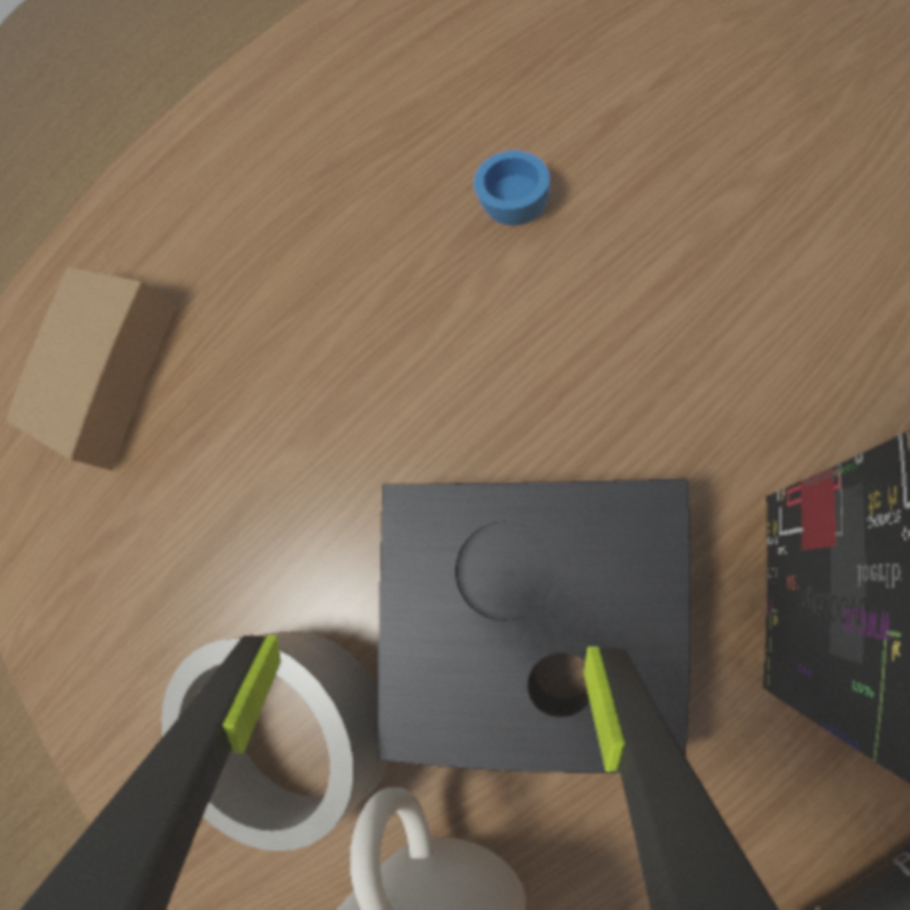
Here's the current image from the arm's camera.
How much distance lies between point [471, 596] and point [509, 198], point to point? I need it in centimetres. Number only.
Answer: 19.8
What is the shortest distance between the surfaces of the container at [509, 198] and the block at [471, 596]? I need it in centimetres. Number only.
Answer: 13.5
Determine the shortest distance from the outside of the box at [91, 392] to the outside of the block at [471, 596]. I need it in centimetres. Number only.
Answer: 18.1
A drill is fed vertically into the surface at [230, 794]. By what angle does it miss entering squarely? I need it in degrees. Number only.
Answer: 90
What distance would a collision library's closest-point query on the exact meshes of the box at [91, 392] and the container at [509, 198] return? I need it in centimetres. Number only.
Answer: 19.1
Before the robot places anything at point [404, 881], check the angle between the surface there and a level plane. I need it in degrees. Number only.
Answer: 88
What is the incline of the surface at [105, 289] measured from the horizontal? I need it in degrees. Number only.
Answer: 0
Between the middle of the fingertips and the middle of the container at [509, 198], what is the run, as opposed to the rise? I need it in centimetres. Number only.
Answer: 21.0
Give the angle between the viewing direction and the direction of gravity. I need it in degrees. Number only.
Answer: 17
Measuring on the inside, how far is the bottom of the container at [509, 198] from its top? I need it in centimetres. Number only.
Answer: 1.4
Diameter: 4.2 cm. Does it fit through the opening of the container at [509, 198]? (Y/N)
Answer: N.
